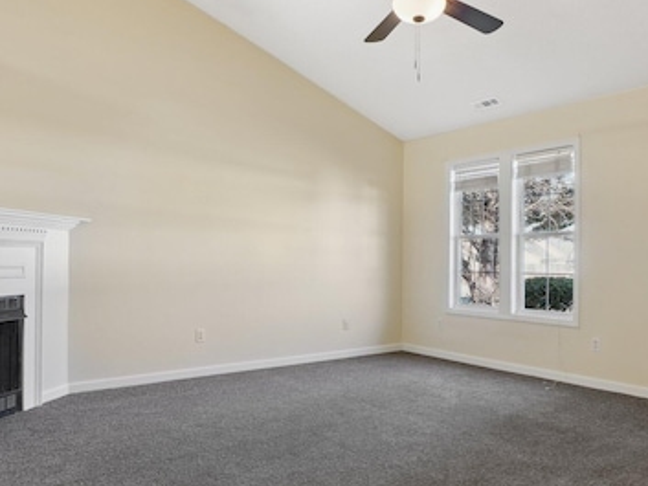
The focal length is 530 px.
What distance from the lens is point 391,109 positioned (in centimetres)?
574

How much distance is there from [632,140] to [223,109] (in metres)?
3.66

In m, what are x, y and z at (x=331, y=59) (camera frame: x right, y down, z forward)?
(0.09, -1.76, 5.10)

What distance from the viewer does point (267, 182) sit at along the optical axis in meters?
5.38

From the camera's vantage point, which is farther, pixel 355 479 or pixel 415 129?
pixel 415 129

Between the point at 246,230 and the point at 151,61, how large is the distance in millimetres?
1713

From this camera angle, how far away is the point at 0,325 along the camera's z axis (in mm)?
3876

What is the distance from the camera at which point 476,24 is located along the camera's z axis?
2857mm

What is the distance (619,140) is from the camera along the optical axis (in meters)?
4.31

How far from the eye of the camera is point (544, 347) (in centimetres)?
483

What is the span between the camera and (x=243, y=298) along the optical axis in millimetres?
5226

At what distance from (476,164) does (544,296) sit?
1582 millimetres

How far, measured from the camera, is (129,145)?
4670 millimetres

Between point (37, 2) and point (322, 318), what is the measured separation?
12.2 ft

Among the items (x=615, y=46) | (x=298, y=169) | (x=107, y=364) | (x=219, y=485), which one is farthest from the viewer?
(x=298, y=169)

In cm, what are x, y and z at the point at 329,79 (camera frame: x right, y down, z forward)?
(8, -170, 552)

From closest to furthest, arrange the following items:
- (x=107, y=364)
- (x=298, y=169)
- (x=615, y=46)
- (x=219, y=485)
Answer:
(x=219, y=485)
(x=615, y=46)
(x=107, y=364)
(x=298, y=169)

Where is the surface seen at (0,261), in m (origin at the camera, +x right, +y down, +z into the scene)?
(-2.19, 0.13, 3.82)

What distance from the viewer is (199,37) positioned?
502cm

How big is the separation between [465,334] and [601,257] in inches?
67.4

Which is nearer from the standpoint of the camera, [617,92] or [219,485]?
[219,485]

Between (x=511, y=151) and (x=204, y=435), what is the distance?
12.6 ft

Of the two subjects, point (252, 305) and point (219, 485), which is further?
point (252, 305)
